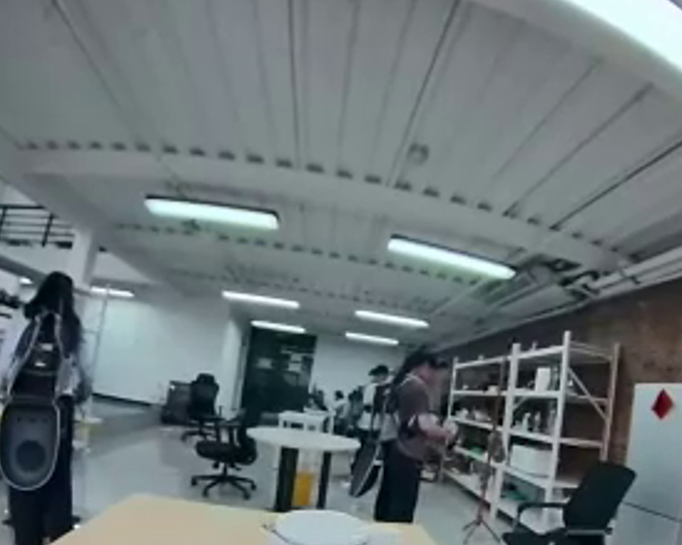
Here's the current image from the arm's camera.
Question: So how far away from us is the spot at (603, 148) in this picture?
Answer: 211.2 centimetres.

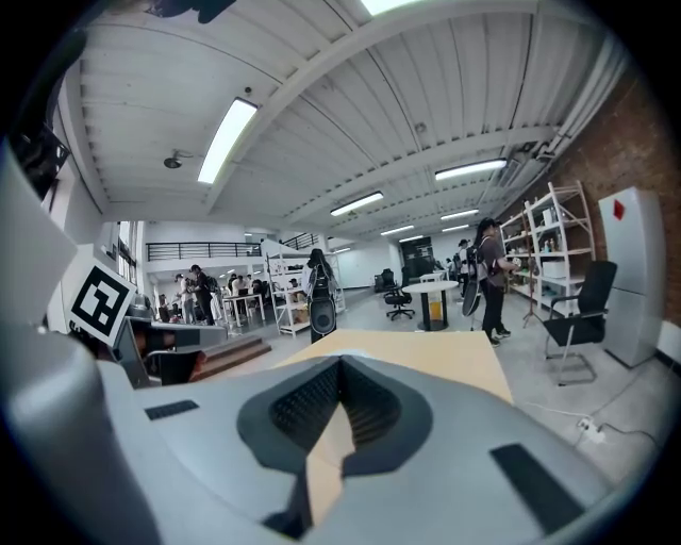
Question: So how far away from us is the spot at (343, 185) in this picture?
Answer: 285.0 centimetres.

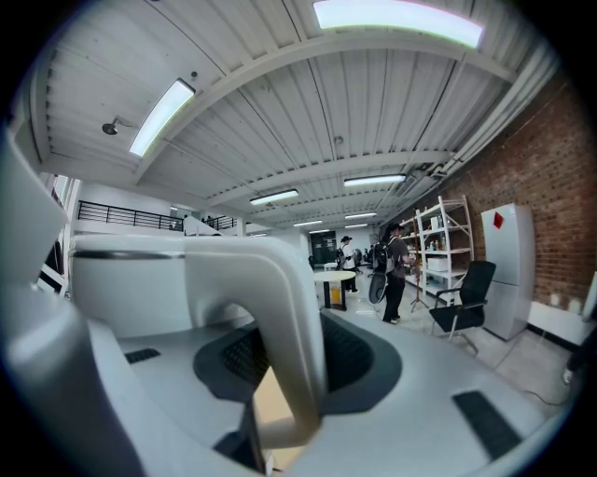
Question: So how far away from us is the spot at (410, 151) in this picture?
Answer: 193.2 centimetres.

